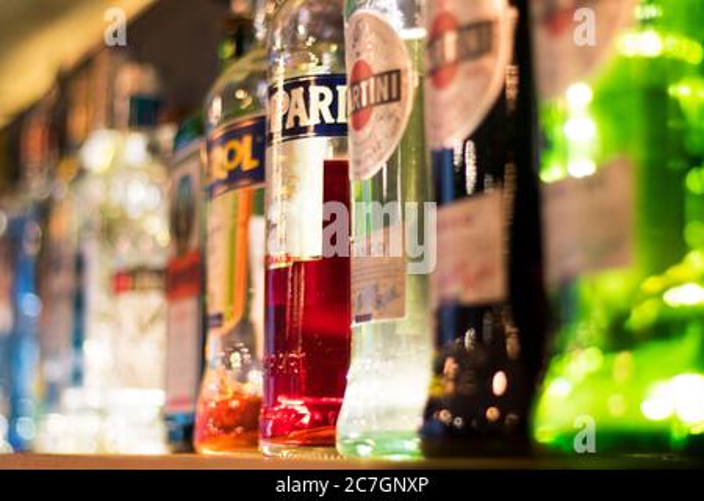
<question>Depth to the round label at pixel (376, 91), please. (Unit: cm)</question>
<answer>121 centimetres.</answer>
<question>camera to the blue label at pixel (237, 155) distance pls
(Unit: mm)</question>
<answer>1425 millimetres.</answer>
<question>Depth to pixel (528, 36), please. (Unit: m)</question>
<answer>1.16 metres.</answer>
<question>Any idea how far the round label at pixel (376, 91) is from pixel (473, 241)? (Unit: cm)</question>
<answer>12 centimetres.</answer>
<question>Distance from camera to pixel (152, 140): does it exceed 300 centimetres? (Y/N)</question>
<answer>N.</answer>
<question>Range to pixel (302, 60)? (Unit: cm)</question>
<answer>135 centimetres.</answer>
